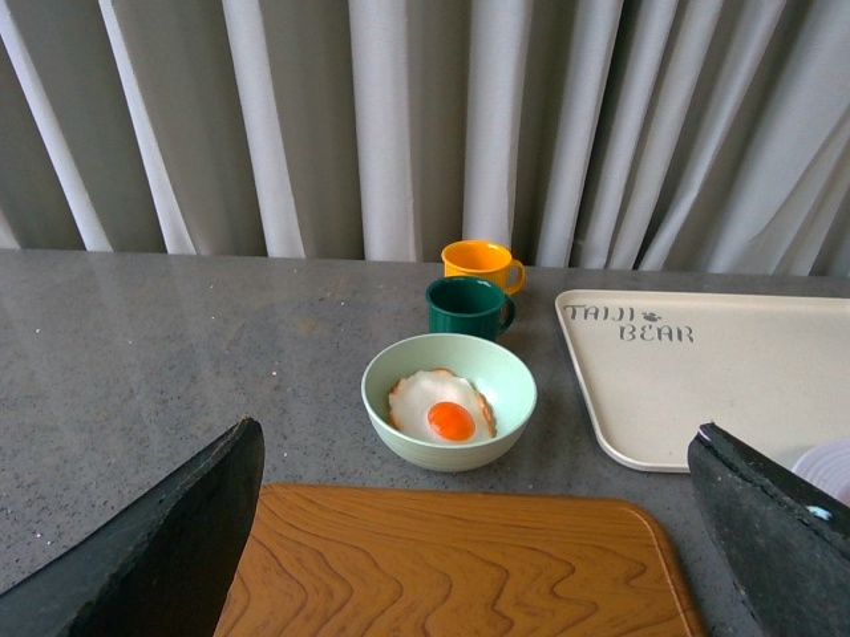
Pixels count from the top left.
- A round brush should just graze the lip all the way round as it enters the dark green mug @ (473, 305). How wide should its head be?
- 67 mm.
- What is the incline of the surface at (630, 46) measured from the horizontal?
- 85°.
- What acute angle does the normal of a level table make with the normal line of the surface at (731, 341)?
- 0°.
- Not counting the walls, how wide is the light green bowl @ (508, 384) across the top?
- 124 mm.
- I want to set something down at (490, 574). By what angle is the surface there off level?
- 1°.
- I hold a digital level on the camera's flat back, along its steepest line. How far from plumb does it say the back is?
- 31°.
